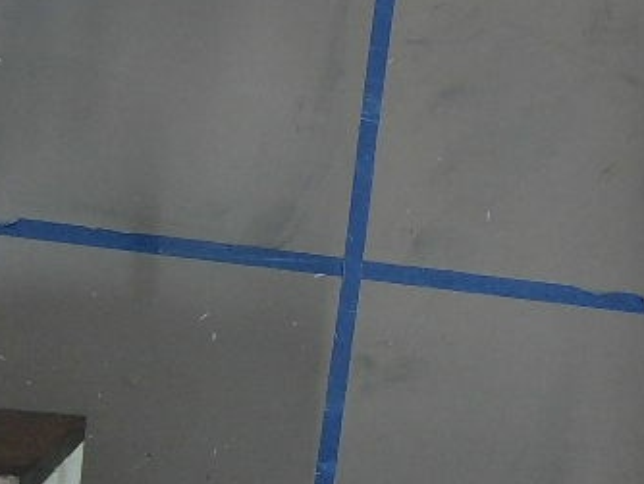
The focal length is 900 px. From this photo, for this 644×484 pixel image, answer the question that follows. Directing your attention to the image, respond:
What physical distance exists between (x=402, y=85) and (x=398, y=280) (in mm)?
100

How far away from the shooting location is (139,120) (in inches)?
17.79

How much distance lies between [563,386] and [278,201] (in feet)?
0.574

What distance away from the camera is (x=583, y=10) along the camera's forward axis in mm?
449

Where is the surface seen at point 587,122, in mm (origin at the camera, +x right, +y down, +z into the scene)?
(135, -61, 455)

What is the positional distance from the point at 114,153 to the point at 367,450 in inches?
7.86

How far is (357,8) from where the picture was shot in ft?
1.470

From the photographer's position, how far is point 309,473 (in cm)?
47.0

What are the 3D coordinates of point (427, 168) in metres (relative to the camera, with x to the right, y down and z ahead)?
(0.054, -0.038, 0.456)

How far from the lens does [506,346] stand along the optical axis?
0.465 meters

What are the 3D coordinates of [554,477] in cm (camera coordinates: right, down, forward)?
(12.0, 12.1, 47.2)

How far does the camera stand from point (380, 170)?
1.496ft

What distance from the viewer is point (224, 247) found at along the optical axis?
0.459m

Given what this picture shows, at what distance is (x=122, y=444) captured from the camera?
1.532ft

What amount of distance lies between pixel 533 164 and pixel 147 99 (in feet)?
0.654

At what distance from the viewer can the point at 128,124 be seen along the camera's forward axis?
452 mm

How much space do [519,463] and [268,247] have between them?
170 millimetres

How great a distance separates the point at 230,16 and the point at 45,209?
136 millimetres
